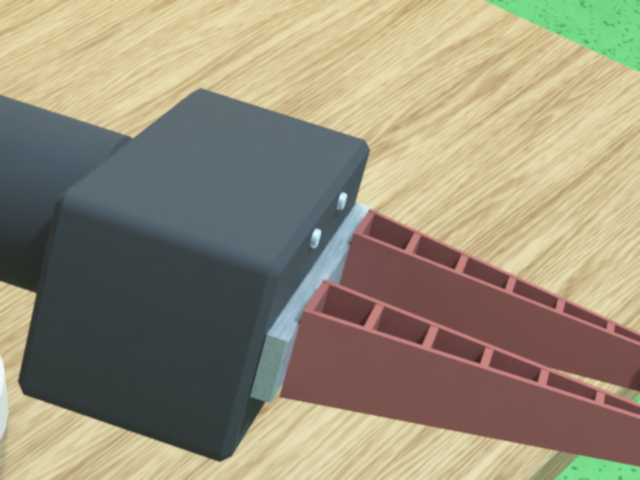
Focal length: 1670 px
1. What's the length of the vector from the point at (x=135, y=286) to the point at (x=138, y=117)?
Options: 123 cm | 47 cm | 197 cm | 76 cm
76 cm
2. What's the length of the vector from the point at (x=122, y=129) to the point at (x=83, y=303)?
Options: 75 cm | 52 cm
75 cm
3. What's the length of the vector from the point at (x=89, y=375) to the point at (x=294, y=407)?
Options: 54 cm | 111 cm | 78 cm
54 cm
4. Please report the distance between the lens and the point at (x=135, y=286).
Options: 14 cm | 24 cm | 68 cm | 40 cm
40 cm
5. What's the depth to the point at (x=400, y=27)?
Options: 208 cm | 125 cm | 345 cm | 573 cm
125 cm
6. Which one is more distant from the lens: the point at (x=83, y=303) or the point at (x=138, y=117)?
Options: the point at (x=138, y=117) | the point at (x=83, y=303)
the point at (x=138, y=117)
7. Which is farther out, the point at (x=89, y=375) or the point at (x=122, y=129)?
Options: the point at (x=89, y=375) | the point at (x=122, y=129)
the point at (x=122, y=129)
